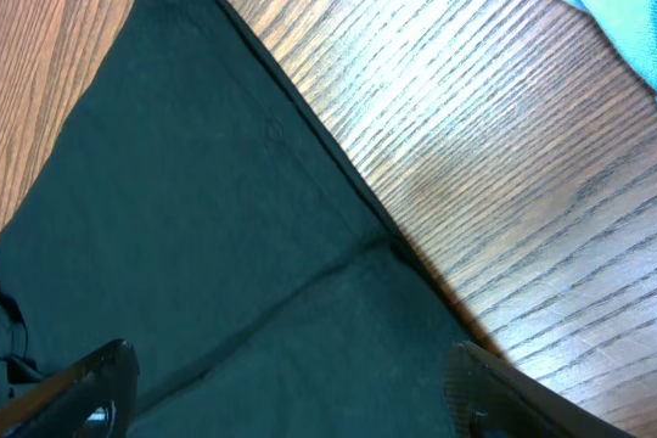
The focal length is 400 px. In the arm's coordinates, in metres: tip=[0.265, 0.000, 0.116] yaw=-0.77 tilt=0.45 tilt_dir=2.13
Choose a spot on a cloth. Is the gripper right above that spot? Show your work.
Cloth: at (640, 23)
Going straight down, the gripper lands at: (393, 215)
Offset right in the picture ≈ 0.078 m
Offset up in the picture ≈ 0.084 m
Picture right, in the arm's axes = (cos(yaw), sin(yaw)) = (cos(-0.77), sin(-0.77)) = (0.718, -0.696)
Picture up, in the arm's axes = (-sin(yaw), cos(yaw)) = (0.696, 0.718)
Move = offset right × picture right + offset up × picture up = 0.078 × (0.718, -0.696) + 0.084 × (0.696, 0.718) = (0.114, 0.006) m
Goal = tip + move = (0.265, 0.000) + (0.114, 0.006) = (0.379, 0.006) m
Length of the move = √(0.114² + 0.006²) = 0.114 m
Lined up (within 0.02 m)? 0.114 ≥ 0.02, so no
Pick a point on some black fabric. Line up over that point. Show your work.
Black fabric: at (197, 243)
Going straight down, the gripper lands at: (393, 215)
Offset right in the picture ≈ -0.129 m
Offset up in the picture ≈ -0.040 m
Picture right, in the arm's axes = (cos(yaw), sin(yaw)) = (cos(-0.77), sin(-0.77)) = (0.718, -0.696)
Picture up, in the arm's axes = (-sin(yaw), cos(yaw)) = (0.696, 0.718)
Move = offset right × picture right + offset up × picture up = -0.129 × (0.718, -0.696) + (-0.040) × (0.696, 0.718) = (-0.120, 0.061) m
Goal = tip + move = (0.265, 0.000) + (-0.120, 0.061) = (0.145, 0.061) m
Length of the move = √((-0.120)² + 0.061²) = 0.135 m
Lined up to begin with (within 0.02 m)? 0.135 ≥ 0.02, so no
